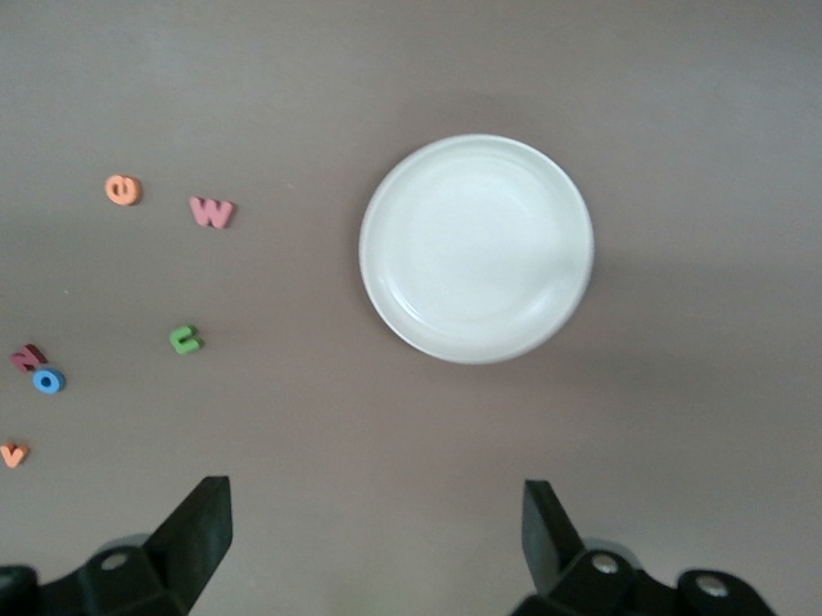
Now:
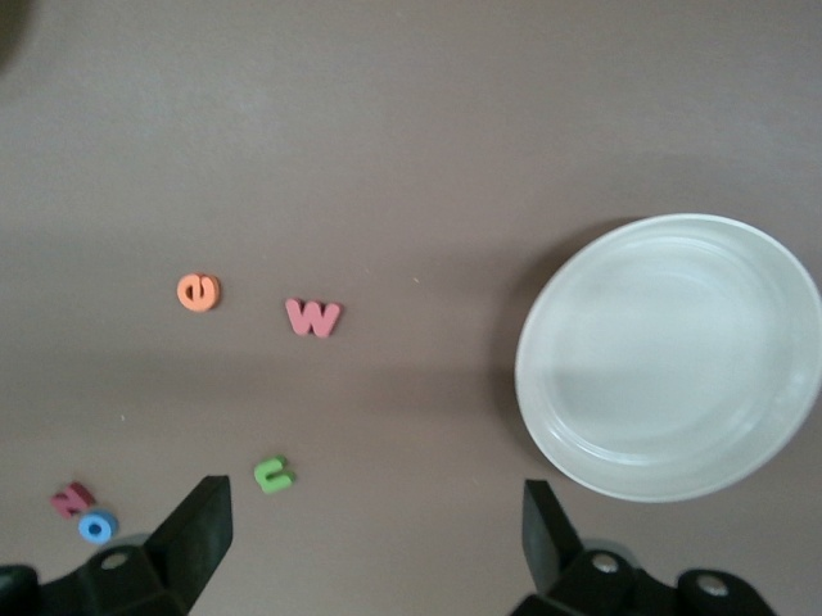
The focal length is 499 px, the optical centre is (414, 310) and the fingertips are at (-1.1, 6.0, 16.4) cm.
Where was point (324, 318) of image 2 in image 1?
[220, 213]
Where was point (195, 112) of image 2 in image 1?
[116, 46]
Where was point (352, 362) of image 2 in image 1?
[243, 250]
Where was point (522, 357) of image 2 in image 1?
[364, 246]
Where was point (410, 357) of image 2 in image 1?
[287, 247]
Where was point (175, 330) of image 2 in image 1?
[105, 220]
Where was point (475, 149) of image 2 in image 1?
[329, 82]
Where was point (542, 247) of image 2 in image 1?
[382, 160]
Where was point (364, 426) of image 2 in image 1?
[254, 302]
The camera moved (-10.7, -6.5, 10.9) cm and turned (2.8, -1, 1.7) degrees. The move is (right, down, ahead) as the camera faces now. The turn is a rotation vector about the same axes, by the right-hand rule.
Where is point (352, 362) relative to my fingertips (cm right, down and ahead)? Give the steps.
In image 1: (243, 250)
Lens distortion: small
Corrected for the turn = (243, 250) rotated by (-2.8, 1, -1.7) degrees = (252, 280)
Parallax in x = 252 - 352 = -100 px
Pixels from centre = 252 - 414 = -162 px
Depth = (focal length * move right - pixels from centre * move ahead) / parallax = (499 * (-10.7) - (-162) * 10.9) / (-100) = (-5339.3 - (-1765.8)) / (-100) = -3573.5 / (-100) = 35.7 cm
Right of the camera = (x - centre x) * depth / focal length = (352 - 414) * 35.7 / 499 = -4.4 cm
Down from the camera = (y - centre y) * depth / focal length = (362 - 310) * 35.7 / 499 = 3.7 cm
From the fingertips = (right, down, depth) - fingertips = (-4.4, 3.7, 35.7) - (-1.1, 6.0, 16.4) = (-3.3, -2.3, 19.3) cm
Would closing now pinch that exact spot? no
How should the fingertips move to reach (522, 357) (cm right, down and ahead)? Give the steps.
In image 1: (364, 246)
Lens distortion: small
Corrected for the turn = (364, 246) rotated by (-2.8, 1, -1.7) degrees = (372, 272)
Parallax in x = 372 - 522 = -150 px
Pixels from centre = 372 - 414 = -42 px
Depth = (focal length * move right - pixels from centre * move ahead) / parallax = (499 * (-10.7) - (-42) * 10.9) / (-150) = (-5339.3 - (-457.8)) / (-150) = -4881.5 / (-150) = 32.5 cm
Right of the camera = (x - centre x) * depth / focal length = (522 - 414) * 32.5 / 499 = 7.0 cm
Down from the camera = (y - centre y) * depth / focal length = (357 - 310) * 32.5 / 499 = 3.1 cm
From the fingertips = (right, down, depth) - fingertips = (7.0, 3.1, 32.5) - (-1.1, 6.0, 16.4) = (8.1, -2.9, 16.1) cm
Would closing now pinch that exact spot? no
